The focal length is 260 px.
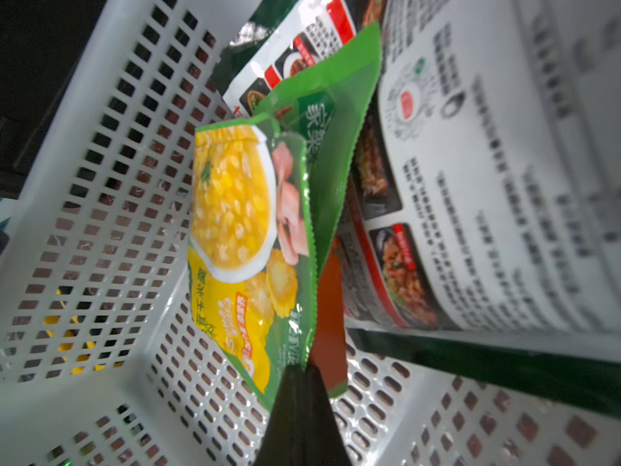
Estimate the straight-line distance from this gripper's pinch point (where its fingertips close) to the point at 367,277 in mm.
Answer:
42

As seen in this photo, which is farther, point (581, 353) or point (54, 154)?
point (54, 154)

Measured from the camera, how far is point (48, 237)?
0.146 meters

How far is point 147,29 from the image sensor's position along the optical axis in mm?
141

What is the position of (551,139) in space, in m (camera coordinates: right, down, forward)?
(0.043, -0.015, 0.047)

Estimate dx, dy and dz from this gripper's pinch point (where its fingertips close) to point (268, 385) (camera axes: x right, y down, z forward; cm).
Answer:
(-1.6, 1.1, 1.6)

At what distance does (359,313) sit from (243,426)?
0.137 meters

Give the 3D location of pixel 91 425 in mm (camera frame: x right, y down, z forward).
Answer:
(-162, 132, 189)

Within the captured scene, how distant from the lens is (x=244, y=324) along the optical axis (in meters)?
0.123

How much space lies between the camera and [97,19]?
0.178 meters

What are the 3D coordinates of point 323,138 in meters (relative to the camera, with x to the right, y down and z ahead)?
(0.004, -0.031, 0.093)

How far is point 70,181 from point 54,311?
8.3 centimetres

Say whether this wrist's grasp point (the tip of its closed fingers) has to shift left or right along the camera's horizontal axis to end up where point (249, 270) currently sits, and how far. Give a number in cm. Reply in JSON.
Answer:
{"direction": "left", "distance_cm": 2.4}

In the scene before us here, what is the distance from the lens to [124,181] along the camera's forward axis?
16.1cm

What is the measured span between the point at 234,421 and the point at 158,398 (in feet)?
0.244

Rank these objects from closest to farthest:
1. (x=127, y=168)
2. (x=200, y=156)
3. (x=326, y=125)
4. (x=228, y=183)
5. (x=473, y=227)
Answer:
(x=473, y=227) → (x=326, y=125) → (x=228, y=183) → (x=200, y=156) → (x=127, y=168)

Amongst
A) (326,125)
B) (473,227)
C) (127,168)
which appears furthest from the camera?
(127,168)

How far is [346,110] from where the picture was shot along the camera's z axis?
0.284 feet

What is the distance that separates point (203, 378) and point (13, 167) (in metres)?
0.213

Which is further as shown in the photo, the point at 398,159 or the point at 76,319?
the point at 76,319

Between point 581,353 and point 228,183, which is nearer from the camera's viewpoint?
point 581,353

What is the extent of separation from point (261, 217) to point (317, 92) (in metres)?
0.049

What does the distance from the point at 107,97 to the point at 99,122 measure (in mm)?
14

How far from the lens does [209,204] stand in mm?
127

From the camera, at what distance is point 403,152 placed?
2.93 inches

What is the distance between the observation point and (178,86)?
0.529 ft

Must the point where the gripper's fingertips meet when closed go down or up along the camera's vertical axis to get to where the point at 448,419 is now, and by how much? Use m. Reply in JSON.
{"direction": "down", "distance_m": 0.036}
